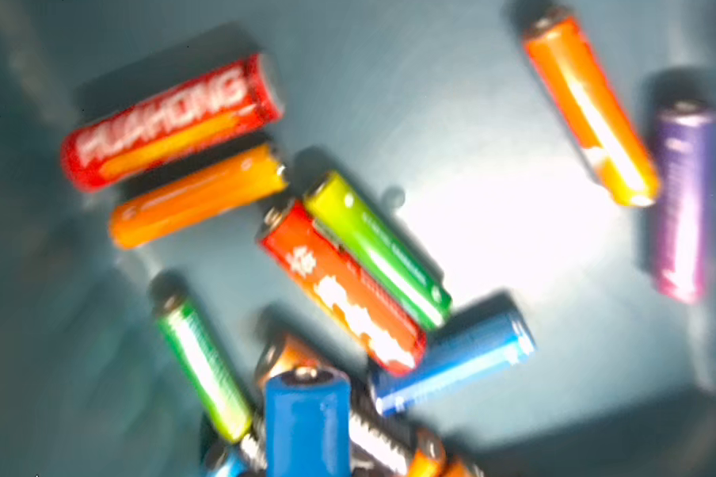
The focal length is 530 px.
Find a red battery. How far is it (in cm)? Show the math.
Pixel: (228, 102)
Opposite edges: (63, 165), (273, 85)
Apparent size = √((273 - 63)² + (165 - 85)²) = 225 px
Real size ≈ 4.9 cm
Distance = focal length · real size / apparent size = 530 · 4.9 / 225 = 11.5 cm
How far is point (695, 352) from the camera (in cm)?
14.2
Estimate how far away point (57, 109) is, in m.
0.121
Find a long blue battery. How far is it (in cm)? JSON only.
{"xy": [307, 395], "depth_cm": 8.1}
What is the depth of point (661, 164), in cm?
11.8
